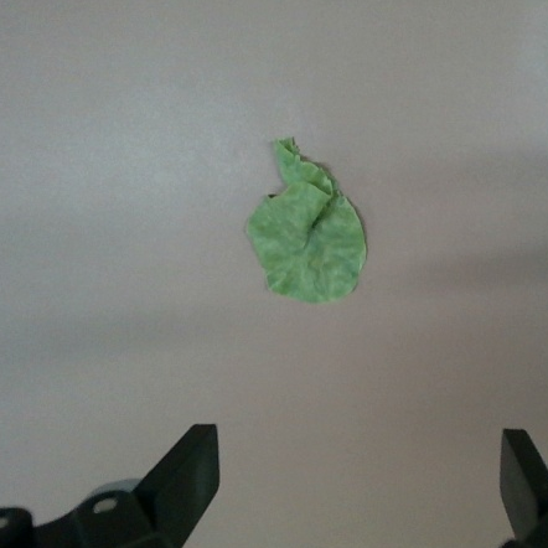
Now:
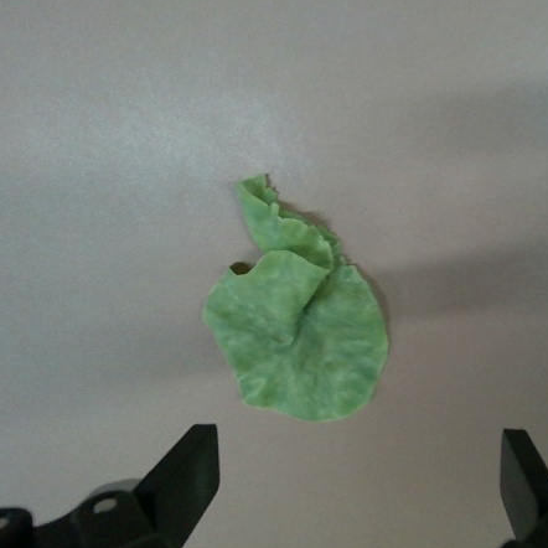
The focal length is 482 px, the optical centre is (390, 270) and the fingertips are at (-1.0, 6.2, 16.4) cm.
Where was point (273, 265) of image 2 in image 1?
[296, 191]
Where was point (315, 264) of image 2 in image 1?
[322, 191]
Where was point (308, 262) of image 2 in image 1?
[318, 189]
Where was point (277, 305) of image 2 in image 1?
[296, 219]
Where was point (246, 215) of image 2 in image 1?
[278, 162]
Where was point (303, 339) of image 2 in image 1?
[311, 245]
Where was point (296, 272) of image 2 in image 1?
[310, 195]
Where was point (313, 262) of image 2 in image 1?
[321, 189]
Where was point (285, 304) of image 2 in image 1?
[302, 218]
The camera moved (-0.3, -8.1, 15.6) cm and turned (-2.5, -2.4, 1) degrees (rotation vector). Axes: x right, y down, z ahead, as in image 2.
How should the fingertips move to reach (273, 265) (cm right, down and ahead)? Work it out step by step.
Match in image 1: (296, 191)
Lens distortion: small
With the camera's turn undone = (296, 191) rotated by (2.5, 2.4, -1) degrees = (315, 171)
Shift in y = 171 - 265 = -94 px
Pixels from centre = 171 - 270 = -99 px
Depth = (focal length * move down - pixels from centre * move ahead) / shift = (482 * (-8.1) - (-99) * 15.6) / (-94) = (-3904.2 - (-1544.4)) / (-94) = -2359.8 / (-94) = 25.1 cm
Right of the camera = (x - centre x) * depth / focal length = (273 - 390) * 25.1 / 482 = -6.1 cm
Down from the camera = (y - centre y) * depth / focal length = (265 - 270) * 25.1 / 482 = -0.3 cm
From the fingertips = (right, down, depth) - fingertips = (-6.1, -0.3, 25.1) - (-1.0, 6.2, 16.4) = (-5.1, -6.5, 8.7) cm
Between the fingers? no
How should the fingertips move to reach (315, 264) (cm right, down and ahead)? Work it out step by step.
Match in image 1: (322, 191)
Lens distortion: small
With the camera's turn undone = (322, 191) rotated by (2.5, 2.4, -1) degrees = (340, 171)
Shift in y = 171 - 264 = -93 px
Pixels from centre = 171 - 270 = -99 px
Depth = (focal length * move down - pixels from centre * move ahead) / shift = (482 * (-8.1) - (-99) * 15.6) / (-93) = (-3904.2 - (-1544.4)) / (-93) = -2359.8 / (-93) = 25.4 cm
Right of the camera = (x - centre x) * depth / focal length = (315 - 390) * 25.4 / 482 = -4.0 cm
Down from the camera = (y - centre y) * depth / focal length = (264 - 270) * 25.4 / 482 = -0.3 cm
From the fingertips = (right, down, depth) - fingertips = (-4.0, -0.3, 25.4) - (-1.0, 6.2, 16.4) = (-3.0, -6.5, 9.0) cm
Between the fingers? no
